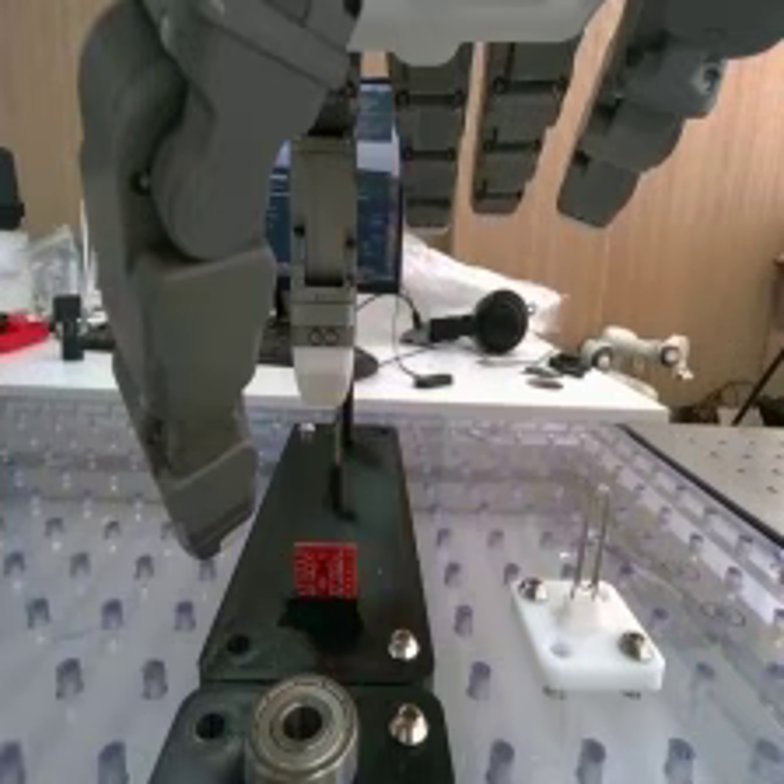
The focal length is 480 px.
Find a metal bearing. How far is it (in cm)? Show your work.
Pixel: (306, 729)
Endpoints: (250, 729), (358, 729)
Span in pixels = 358 - 250 = 108 px
True span ≈ 2.2 cm
Depth = focal length × true span / span in pixels = 480 × 2.2 / 108 = 9.8 cm
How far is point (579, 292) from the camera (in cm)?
263.9
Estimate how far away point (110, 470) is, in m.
0.263
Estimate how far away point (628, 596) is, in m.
0.188
